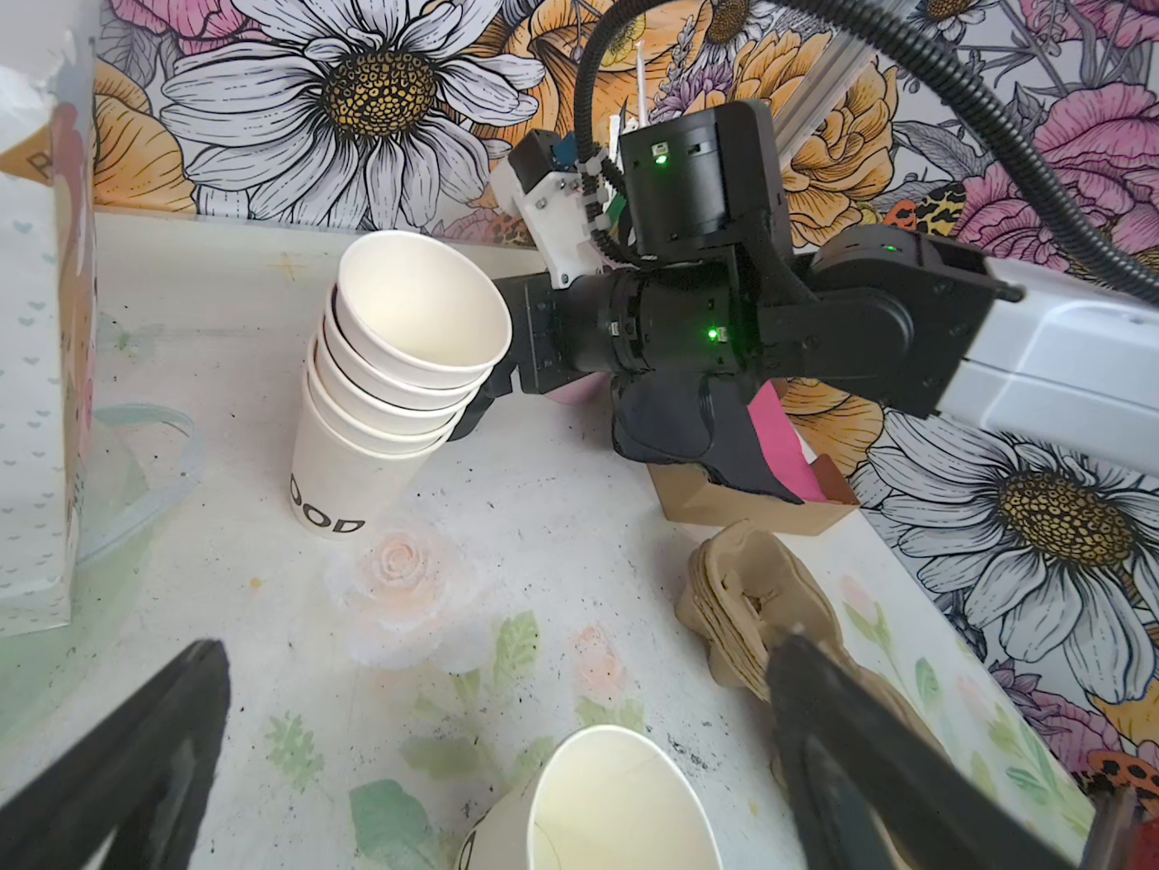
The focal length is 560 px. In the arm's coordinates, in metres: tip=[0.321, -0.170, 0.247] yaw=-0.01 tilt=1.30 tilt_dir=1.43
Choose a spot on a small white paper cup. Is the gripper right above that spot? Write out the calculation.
Small white paper cup: at (348, 483)
Going straight down, the gripper lands at: (270, 855)
Gap right in the picture: about -0.010 m (as if seen from straight overhead; perspective puts the point's pixel right of the landing spot)
Gap up in the picture: about 0.143 m
Picture right, in the arm's axes = (cos(yaw), sin(yaw)) = (cos(-0.01), sin(-0.01)) = (1.000, -0.010)
Picture up, in the arm's axes = (-sin(yaw), cos(yaw)) = (0.010, 1.000)
Move = gap right * picture right + gap up * picture up = -0.010 * (1.000, -0.010) + 0.143 * (0.010, 1.000) = (-0.009, 0.143) m
New position = tip + move = (0.321, -0.170) + (-0.009, 0.143) = (0.312, -0.027) m
Distance to move = sqrt((-0.009)^2 + 0.143^2) = 0.143 m
Lined up (within 0.02 m)? 0.143 >= 0.02, so no
